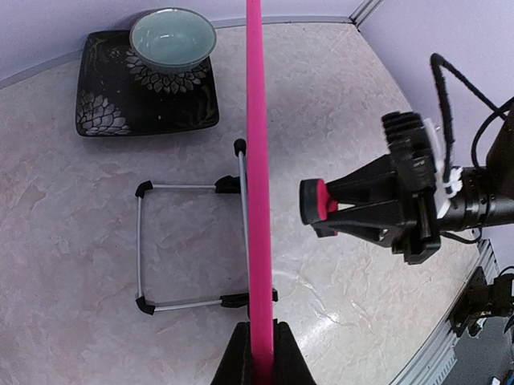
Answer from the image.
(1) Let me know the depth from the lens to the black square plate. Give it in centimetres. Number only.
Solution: 34
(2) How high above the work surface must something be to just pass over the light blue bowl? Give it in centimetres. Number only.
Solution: 7
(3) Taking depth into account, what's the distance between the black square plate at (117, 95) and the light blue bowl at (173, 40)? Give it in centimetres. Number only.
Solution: 12
